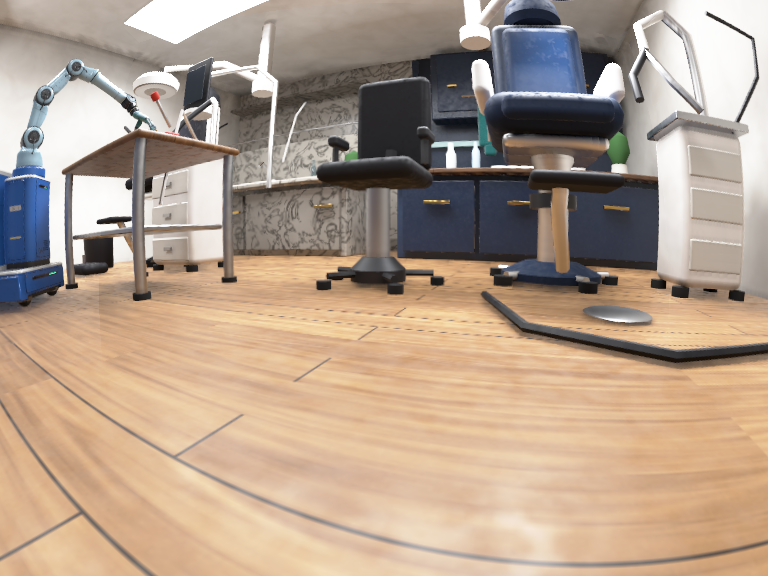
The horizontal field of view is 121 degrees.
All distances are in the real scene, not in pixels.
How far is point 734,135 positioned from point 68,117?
20.366 feet

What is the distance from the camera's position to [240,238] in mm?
4380

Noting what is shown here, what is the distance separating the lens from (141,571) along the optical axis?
0.18m

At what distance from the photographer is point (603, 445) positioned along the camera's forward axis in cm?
37.7

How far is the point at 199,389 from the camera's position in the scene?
55.4 cm

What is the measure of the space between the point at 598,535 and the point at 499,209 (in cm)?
327.9

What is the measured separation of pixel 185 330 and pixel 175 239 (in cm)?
197.8

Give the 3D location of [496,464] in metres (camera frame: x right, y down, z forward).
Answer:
(0.130, 0.203, 0.371)

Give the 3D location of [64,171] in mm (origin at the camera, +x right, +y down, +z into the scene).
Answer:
(-1958, -714, 1531)

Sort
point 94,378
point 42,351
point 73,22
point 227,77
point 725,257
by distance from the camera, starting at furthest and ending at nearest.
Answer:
point 227,77 > point 73,22 > point 725,257 > point 42,351 > point 94,378

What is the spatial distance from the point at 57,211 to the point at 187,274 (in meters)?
2.77

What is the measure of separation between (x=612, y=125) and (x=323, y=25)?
3926 mm

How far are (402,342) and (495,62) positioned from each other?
225.8 centimetres

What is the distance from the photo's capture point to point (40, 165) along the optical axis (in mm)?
1171

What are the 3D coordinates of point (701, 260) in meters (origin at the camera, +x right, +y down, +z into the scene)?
(1.593, -0.138, 1.326)

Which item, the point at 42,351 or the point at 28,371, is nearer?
the point at 28,371

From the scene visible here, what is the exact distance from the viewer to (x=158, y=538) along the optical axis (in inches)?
8.91

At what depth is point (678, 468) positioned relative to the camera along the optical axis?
11.55 inches

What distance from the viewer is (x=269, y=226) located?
4.20 m

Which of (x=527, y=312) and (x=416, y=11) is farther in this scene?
(x=416, y=11)

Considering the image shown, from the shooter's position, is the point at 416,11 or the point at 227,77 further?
the point at 227,77

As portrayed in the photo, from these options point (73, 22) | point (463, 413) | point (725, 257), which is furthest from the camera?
point (73, 22)

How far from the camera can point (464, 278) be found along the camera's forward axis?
208.9 cm
